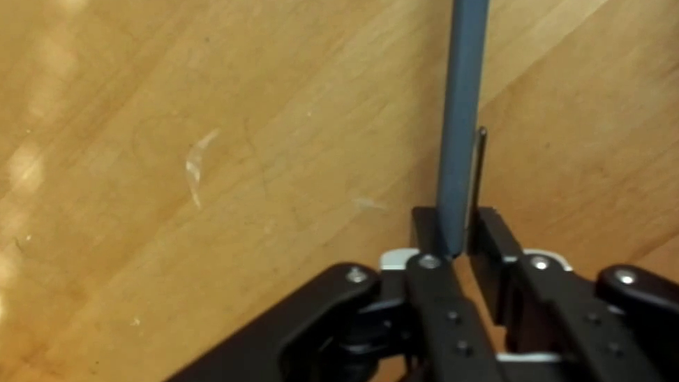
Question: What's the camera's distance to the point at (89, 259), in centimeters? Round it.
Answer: 22 centimeters

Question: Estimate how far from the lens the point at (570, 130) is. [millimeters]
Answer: 176 millimeters

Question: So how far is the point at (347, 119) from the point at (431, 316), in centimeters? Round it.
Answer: 10 centimeters

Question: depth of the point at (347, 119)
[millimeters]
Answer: 184 millimeters

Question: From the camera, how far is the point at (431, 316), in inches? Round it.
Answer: 4 inches

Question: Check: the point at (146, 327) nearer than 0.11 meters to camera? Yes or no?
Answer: no

